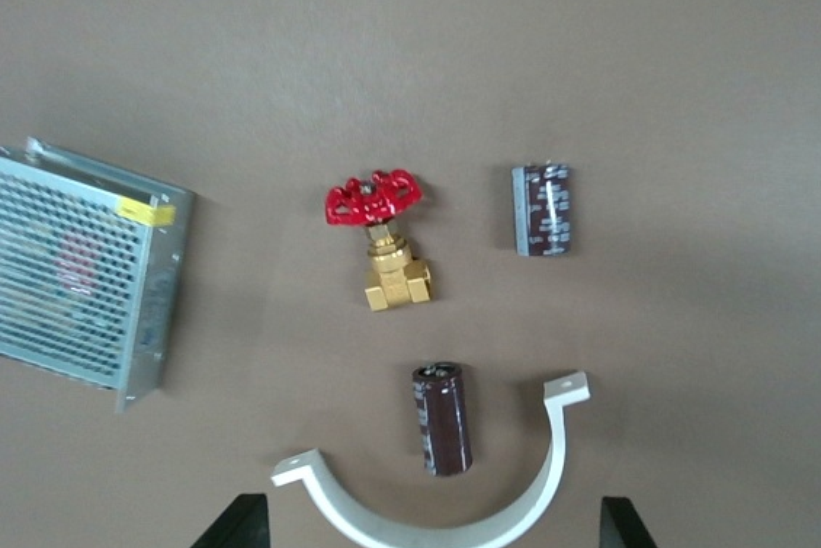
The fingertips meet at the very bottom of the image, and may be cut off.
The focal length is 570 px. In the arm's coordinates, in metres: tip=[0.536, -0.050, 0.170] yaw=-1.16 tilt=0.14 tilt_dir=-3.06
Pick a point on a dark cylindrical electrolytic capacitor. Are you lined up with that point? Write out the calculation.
Dark cylindrical electrolytic capacitor: pixel (438, 381)
Going straight down, the gripper lands at: (465, 352)
Gap right in the image ≈ -0.015 m
Gap up in the image ≈ -0.010 m
Image right, in the arm's axes = (cos(yaw), sin(yaw)) = (cos(-1.16), sin(-1.16)) = (0.399, -0.917)
Image up, in the arm's axes = (-sin(yaw), cos(yaw)) = (0.917, 0.399)
Move = gap right × image right + gap up × image up = -0.015 × (0.399, -0.917) + (-0.010) × (0.917, 0.399) = (-0.015, 0.010) m
Target = tip + move = (0.536, -0.050) + (-0.015, 0.010) = (0.521, -0.040) m
Length of the move = √((-0.015)² + 0.010²) = 0.018 m
Lined up (within 0.02 m)? 0.018 < 0.02, so yes
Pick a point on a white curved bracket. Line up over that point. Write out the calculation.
White curved bracket: pixel (401, 541)
Going straight down, the gripper lands at: (465, 352)
Gap right in the image ≈ -0.044 m
Gap up in the image ≈ -0.123 m
Image right, in the arm's axes = (cos(yaw), sin(yaw)) = (cos(-1.16), sin(-1.16)) = (0.399, -0.917)
Image up, in the arm's axes = (-sin(yaw), cos(yaw)) = (0.917, 0.399)
Move = gap right × image right + gap up × image up = -0.044 × (0.399, -0.917) + (-0.123) × (0.917, 0.399) = (-0.130, -0.009) m
Target = tip + move = (0.536, -0.050) + (-0.130, -0.009) = (0.406, -0.059) m
Length of the move = √((-0.130)² + (-0.009)²) = 0.130 m
Already lined up (within 0.02 m)? 0.130 ≥ 0.02, so no
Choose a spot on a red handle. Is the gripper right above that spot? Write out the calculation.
Red handle: pixel (359, 202)
Going straight down, the gripper lands at: (465, 352)
Gap right in the image ≈ -0.049 m
Gap up in the image ≈ 0.091 m
Image right, in the arm's axes = (cos(yaw), sin(yaw)) = (cos(-1.16), sin(-1.16)) = (0.399, -0.917)
Image up, in the arm's axes = (-sin(yaw), cos(yaw)) = (0.917, 0.399)
Move = gap right × image right + gap up × image up = -0.049 × (0.399, -0.917) + 0.091 × (0.917, 0.399) = (0.064, 0.081) m
Target = tip + move = (0.536, -0.050) + (0.064, 0.081) = (0.600, 0.031) m
Length of the move = √(0.064² + 0.081²) = 0.103 m
Lined up (within 0.02 m)? 0.103 ≥ 0.02, so no
